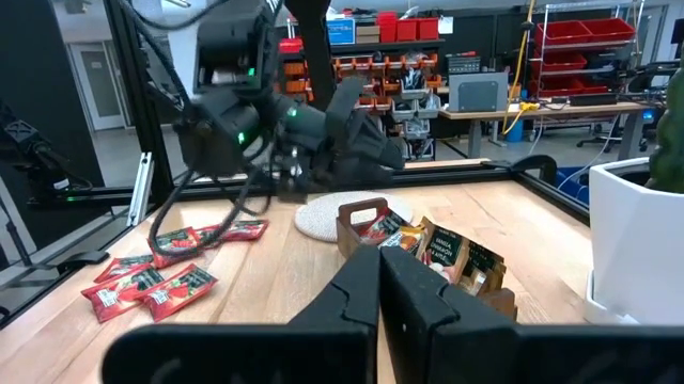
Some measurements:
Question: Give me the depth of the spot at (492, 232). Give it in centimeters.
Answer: Depth: 51.3 cm.

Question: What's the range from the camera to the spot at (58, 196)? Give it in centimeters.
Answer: The spot at (58, 196) sits about 70.4 cm away.

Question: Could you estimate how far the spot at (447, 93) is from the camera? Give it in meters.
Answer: Looks like 2.302 m.

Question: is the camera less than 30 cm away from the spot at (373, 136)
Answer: no

